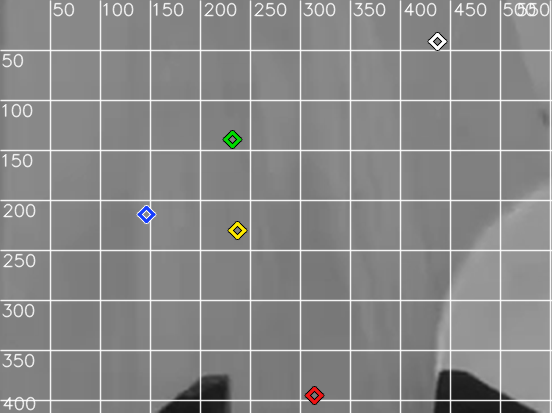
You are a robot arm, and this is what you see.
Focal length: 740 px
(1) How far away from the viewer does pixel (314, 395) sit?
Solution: 21.4 cm
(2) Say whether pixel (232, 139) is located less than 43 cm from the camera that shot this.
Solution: yes
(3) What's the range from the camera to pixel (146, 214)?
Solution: 24.5 cm
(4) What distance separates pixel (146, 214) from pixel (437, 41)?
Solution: 11.9 cm
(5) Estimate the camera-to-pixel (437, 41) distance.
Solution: 26.7 cm
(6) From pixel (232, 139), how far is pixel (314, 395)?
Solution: 9.3 cm
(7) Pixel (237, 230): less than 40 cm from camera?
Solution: yes
